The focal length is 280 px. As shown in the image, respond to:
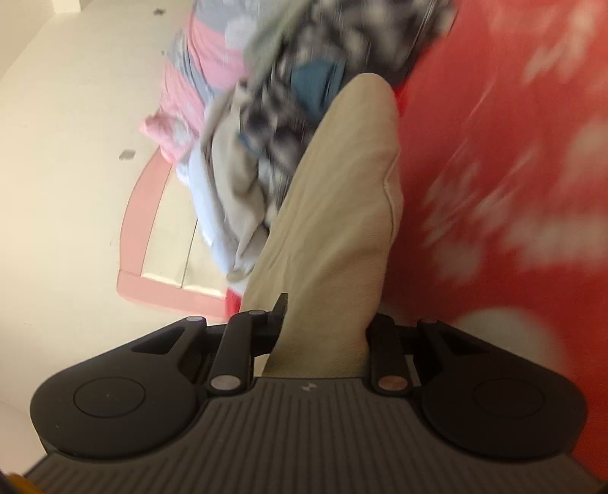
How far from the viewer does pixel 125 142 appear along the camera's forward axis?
1196 mm

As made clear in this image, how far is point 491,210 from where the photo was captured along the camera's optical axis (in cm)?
13.9

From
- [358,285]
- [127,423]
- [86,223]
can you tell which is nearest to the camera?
[127,423]

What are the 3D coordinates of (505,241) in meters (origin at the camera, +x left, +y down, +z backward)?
(-0.104, 0.004, -0.125)

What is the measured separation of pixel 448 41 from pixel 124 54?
1.955 meters

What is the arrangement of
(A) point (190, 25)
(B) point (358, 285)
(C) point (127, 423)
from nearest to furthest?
(C) point (127, 423) → (B) point (358, 285) → (A) point (190, 25)

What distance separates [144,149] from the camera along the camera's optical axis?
1.229 metres

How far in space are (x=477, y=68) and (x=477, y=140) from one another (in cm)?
6.8

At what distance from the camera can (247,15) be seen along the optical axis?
2.029 ft

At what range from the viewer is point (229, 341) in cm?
7.6

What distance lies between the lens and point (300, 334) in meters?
0.084

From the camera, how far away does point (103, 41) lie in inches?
47.68

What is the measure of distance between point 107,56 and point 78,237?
120.4 centimetres

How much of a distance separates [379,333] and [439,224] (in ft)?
0.406

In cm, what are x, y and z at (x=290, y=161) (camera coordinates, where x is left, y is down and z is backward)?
(2.5, -9.4, -36.0)

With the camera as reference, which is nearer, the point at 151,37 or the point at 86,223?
the point at 86,223

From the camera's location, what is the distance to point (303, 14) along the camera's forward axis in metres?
0.313

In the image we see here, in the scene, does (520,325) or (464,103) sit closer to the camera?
(520,325)

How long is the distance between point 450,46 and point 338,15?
0.488 feet

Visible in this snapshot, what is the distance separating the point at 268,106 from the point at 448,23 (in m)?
0.293

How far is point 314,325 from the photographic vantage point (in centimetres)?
8.4

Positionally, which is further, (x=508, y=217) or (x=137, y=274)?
(x=137, y=274)

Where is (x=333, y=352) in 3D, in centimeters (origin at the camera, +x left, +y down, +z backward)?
(-0.7, 3.5, -7.9)
